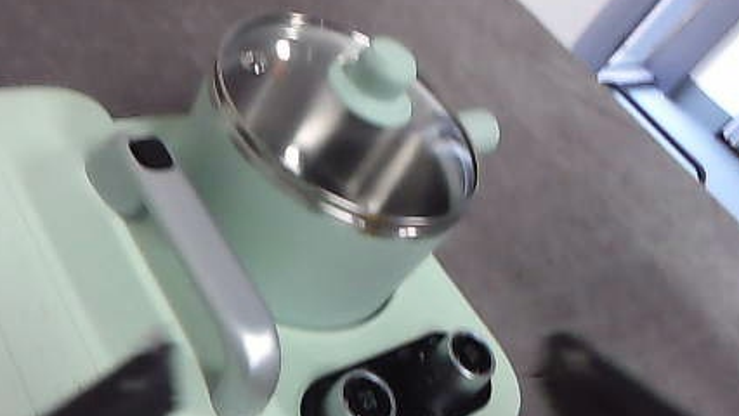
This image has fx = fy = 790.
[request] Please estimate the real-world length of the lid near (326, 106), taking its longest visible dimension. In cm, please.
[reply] 15.1
